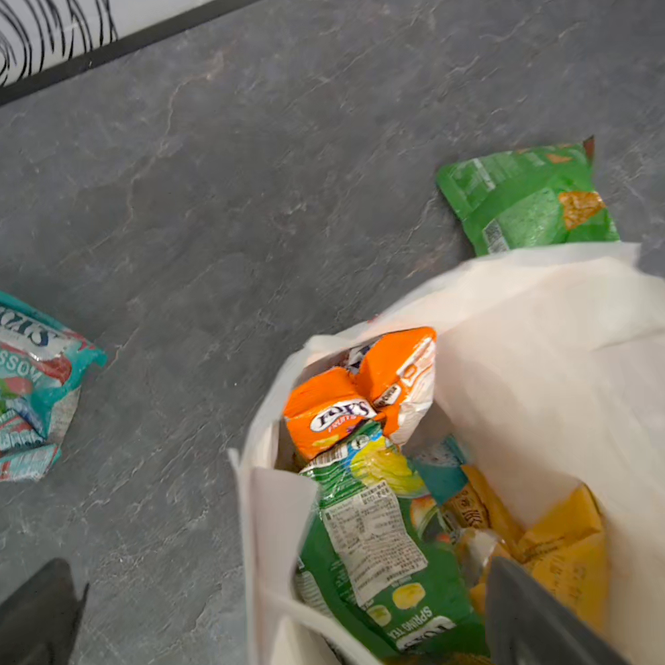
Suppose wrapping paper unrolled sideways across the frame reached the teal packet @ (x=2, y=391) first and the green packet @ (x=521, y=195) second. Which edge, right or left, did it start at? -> left
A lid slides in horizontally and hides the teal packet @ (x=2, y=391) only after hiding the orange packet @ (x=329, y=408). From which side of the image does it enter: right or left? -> right
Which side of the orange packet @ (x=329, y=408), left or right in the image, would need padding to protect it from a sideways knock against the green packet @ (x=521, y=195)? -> right
